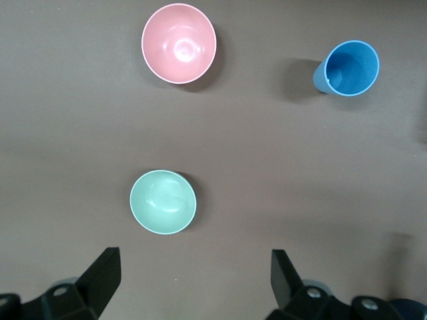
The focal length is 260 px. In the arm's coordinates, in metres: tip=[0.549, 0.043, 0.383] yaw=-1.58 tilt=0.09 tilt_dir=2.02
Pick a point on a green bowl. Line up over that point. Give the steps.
Green bowl: pixel (163, 202)
Where the gripper would land: (222, 160)
Offset right in the image ≈ -0.131 m
Offset up in the image ≈ -0.090 m
Image right, in the arm's axes = (cos(yaw), sin(yaw)) = (cos(-1.58), sin(-1.58)) = (-0.009, -1.000)
Image up, in the arm's axes = (-sin(yaw), cos(yaw)) = (1.000, -0.009)
Move = offset right * image right + offset up * image up = -0.131 * (-0.009, -1.000) + (-0.090) * (1.000, -0.009) = (-0.089, 0.132) m
Target = tip + move = (0.549, 0.043) + (-0.089, 0.132) = (0.460, 0.175) m
Distance to move = sqrt((-0.089)^2 + 0.132^2) = 0.159 m
Lined up to begin with (within 0.02 m)? 0.159 >= 0.02, so no
